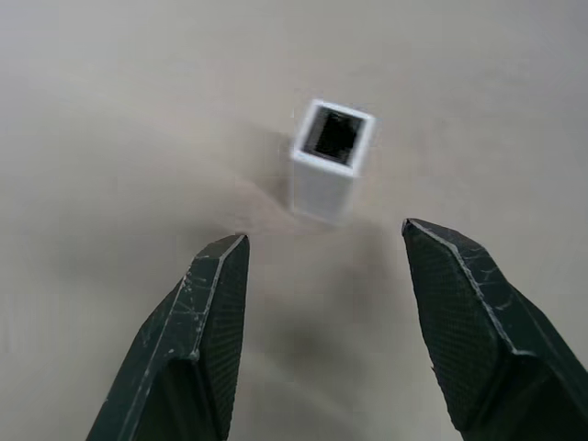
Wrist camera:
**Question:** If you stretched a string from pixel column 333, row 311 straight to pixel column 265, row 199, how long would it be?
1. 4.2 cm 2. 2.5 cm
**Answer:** 1

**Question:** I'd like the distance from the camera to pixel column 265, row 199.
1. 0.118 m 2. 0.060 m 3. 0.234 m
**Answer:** 1

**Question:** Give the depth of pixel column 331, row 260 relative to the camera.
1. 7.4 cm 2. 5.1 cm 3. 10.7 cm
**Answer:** 3

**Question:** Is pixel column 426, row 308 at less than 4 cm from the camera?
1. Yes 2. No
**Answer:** 2

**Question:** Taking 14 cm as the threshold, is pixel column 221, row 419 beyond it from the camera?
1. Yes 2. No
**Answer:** 2

